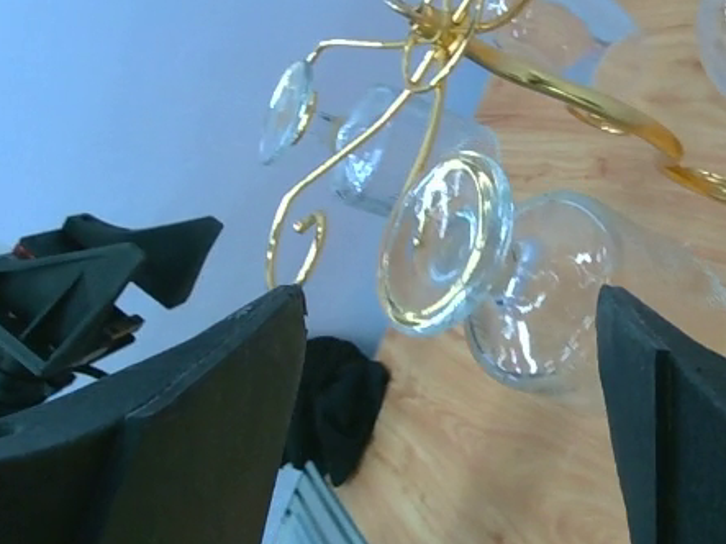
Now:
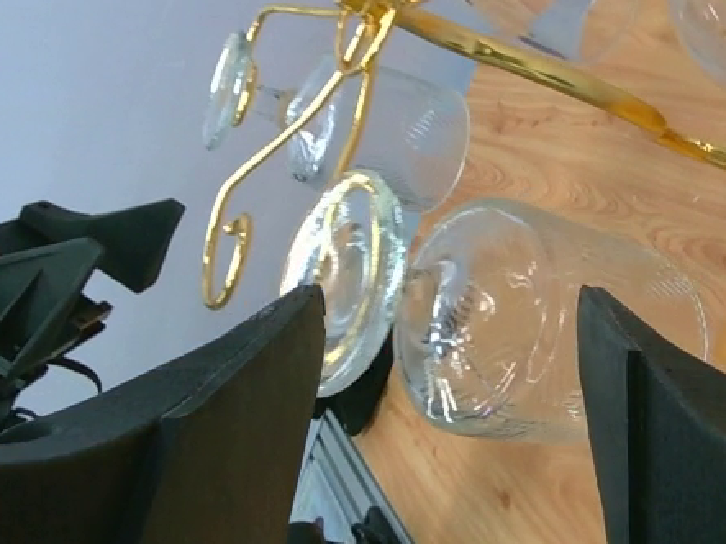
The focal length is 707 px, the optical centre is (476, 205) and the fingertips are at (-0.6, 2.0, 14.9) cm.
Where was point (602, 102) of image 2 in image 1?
[631, 125]
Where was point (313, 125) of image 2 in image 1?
[367, 145]
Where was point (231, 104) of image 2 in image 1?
[293, 124]
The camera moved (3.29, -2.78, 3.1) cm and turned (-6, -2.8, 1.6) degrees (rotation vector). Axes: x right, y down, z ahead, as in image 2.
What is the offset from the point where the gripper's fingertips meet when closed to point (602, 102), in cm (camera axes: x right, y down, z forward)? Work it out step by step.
Match in image 1: (631, 125)
Lens distortion: small
Corrected for the turn = (631, 125) rotated by (6, 2.8, -1.6) degrees = (667, 42)
Parallax in x = 667 - 602 = 65 px
Pixels from centre = 667 - 476 = 191 px
Depth = (focal length * move right - pixels from centre * move ahead) / parallax = (707 * 3.29 - 191 * 3.1) / 65 = (2326.03 - 592.1) / 65 = 1733.93 / 65 = 26.7 cm
Right of the camera = (x - centre x) * depth / focal length = (602 - 476) * 26.7 / 707 = 4.8 cm
Down from the camera = (y - centre y) * depth / focal length = (102 - 205) * 26.7 / 707 = -3.9 cm
Offset = (right, down, depth) - fingertips = (4.8, -3.9, 26.7) - (-0.6, 2.0, 14.9) = (5.4, -5.9, 11.8) cm
Is that point where the fingertips would close? no
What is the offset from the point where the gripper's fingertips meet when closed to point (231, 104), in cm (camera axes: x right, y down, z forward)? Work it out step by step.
Match in image 1: (293, 124)
Lens distortion: small
Corrected for the turn = (293, 124) rotated by (6, 2.8, -1.6) degrees = (323, 54)
Parallax in x = 323 - 231 = 92 px
Pixels from centre = 323 - 476 = -153 px
Depth = (focal length * move right - pixels from centre * move ahead) / parallax = (707 * 3.29 - (-153) * 3.1) / 92 = (2326.03 - (-474.3)) / 92 = 2800.33 / 92 = 30.4 cm
Right of the camera = (x - centre x) * depth / focal length = (231 - 476) * 30.4 / 707 = -10.5 cm
Down from the camera = (y - centre y) * depth / focal length = (104 - 205) * 30.4 / 707 = -4.3 cm
Offset = (right, down, depth) - fingertips = (-10.5, -4.3, 30.4) - (-0.6, 2.0, 14.9) = (-9.9, -6.3, 15.5) cm
Is that point where the fingertips would close? no
